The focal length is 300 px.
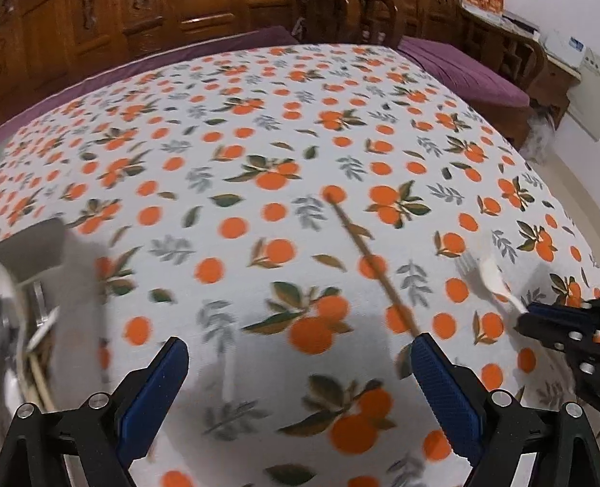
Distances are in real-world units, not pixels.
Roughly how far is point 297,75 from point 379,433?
1.473 feet

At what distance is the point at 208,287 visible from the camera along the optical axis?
195 millimetres

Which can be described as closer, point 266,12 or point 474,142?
point 474,142

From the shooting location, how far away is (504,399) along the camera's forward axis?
2.51 inches

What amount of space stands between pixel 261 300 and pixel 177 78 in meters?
0.426

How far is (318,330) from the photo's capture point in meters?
0.179

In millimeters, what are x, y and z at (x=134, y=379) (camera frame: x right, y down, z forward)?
(-55, 45, 79)

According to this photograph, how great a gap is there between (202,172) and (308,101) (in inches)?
6.88

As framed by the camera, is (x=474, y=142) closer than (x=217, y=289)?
No

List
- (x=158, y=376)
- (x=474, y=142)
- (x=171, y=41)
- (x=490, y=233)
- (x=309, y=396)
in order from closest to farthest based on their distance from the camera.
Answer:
(x=158, y=376) < (x=309, y=396) < (x=490, y=233) < (x=474, y=142) < (x=171, y=41)

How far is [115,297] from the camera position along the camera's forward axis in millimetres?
187

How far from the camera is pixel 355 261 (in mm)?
209

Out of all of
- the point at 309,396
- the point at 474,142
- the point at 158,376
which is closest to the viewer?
the point at 158,376

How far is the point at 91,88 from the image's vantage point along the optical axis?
70.5cm

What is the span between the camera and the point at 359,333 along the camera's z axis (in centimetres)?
17.8

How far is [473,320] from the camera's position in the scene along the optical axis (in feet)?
0.600

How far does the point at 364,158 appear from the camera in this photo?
0.914ft

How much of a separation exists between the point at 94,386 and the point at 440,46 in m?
1.455

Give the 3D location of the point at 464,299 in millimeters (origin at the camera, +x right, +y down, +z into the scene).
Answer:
(123, 40, 192)

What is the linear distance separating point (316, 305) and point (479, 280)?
0.436 ft

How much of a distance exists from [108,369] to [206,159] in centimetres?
20.9

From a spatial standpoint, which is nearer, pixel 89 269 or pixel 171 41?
pixel 89 269

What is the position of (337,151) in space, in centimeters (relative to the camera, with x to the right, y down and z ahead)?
(3.8, -9.3, 28.4)
